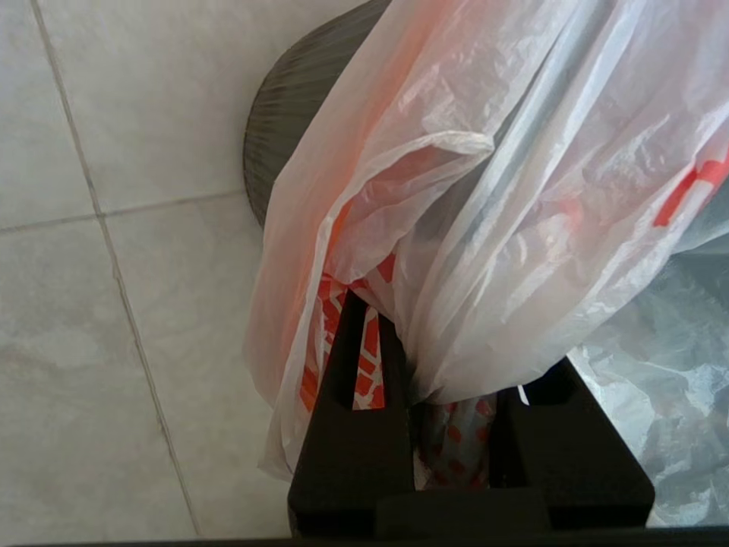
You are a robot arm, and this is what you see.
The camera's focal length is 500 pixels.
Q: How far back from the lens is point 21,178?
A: 32.5 cm.
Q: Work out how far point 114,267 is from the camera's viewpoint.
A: 36.0 cm.
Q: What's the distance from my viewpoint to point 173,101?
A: 34.4 cm.
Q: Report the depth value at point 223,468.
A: 43.8 cm.
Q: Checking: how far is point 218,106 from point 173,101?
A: 2.9 cm.
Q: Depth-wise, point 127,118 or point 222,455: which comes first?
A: Point 127,118.
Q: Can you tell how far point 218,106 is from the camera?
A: 35.6 cm.
